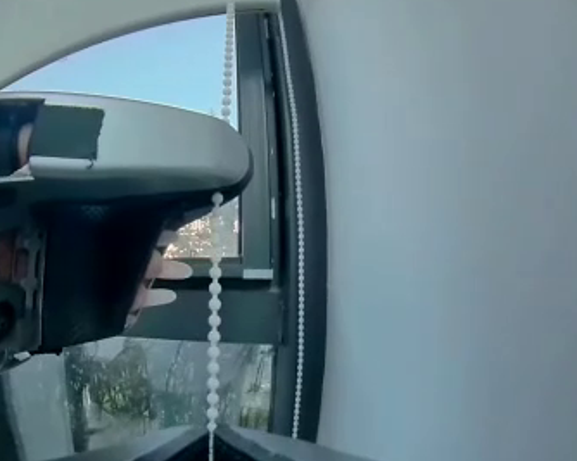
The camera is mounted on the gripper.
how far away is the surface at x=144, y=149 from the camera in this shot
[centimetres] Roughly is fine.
9 cm.
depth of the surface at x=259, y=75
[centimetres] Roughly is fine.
33 cm.
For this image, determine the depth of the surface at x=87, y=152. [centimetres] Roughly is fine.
8 cm.
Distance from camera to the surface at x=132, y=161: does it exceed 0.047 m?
Yep.
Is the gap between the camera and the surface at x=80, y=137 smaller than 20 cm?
Yep.
